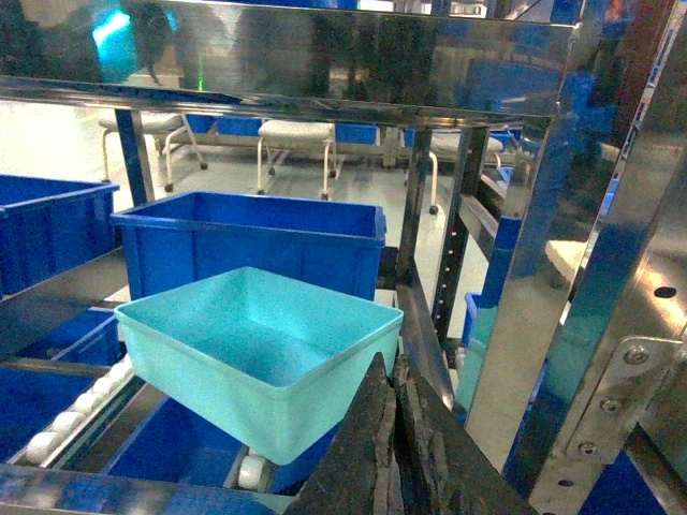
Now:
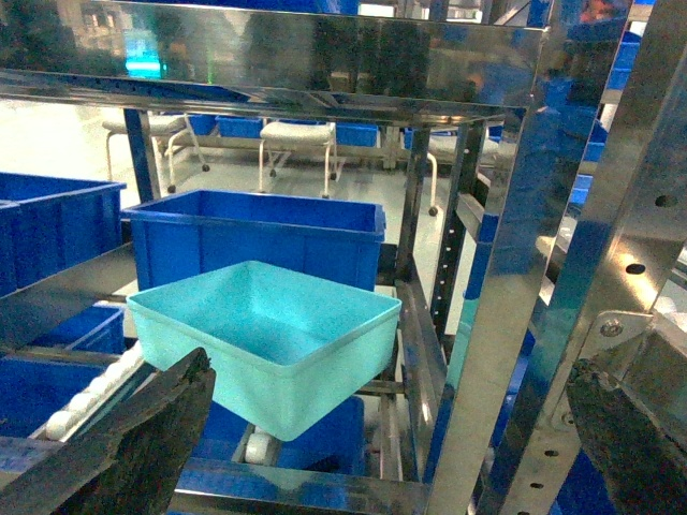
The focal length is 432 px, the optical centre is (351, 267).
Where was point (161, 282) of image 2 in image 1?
[152, 290]
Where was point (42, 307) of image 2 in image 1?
[29, 316]
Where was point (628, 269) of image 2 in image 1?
[657, 292]
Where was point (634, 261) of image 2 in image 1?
[665, 283]
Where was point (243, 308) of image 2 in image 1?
[237, 317]
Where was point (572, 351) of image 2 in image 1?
[592, 378]
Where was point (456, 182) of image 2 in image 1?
[459, 184]
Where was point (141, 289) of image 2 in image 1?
[132, 296]
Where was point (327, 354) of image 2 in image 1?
[327, 371]
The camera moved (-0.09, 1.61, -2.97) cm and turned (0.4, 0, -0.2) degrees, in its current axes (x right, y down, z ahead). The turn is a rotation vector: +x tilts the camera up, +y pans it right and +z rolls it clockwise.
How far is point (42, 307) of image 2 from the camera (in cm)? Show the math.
In image 1: (29, 316)
Lens distortion: small
Corrected for the turn = (29, 316) rotated by (-0.4, 0, 0.2) degrees = (29, 318)
Parallax in x = 29 - 42 = -13 px
Pixels from centre = 29 - 351 = -322 px
Depth = (focal length * move right - pixels from centre * move ahead) / parallax = (432 * (-0.09) - (-322) * (-2.97)) / (-13) = (-38.88 - 956.34) / (-13) = -995.22 / (-13) = 76.6 cm
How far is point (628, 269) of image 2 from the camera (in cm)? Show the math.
In image 1: (657, 292)
Lens distortion: small
Corrected for the turn = (657, 292) rotated by (-0.4, 0, 0.2) degrees = (657, 296)
Parallax in x = 657 - 628 = 29 px
Pixels from centre = 657 - 351 = 306 px
Depth = (focal length * move right - pixels from centre * move ahead) / parallax = (432 * (-0.09) - 306 * (-2.97)) / 29 = (-38.88 - (-908.82)) / 29 = 869.94 / 29 = 30.0 cm
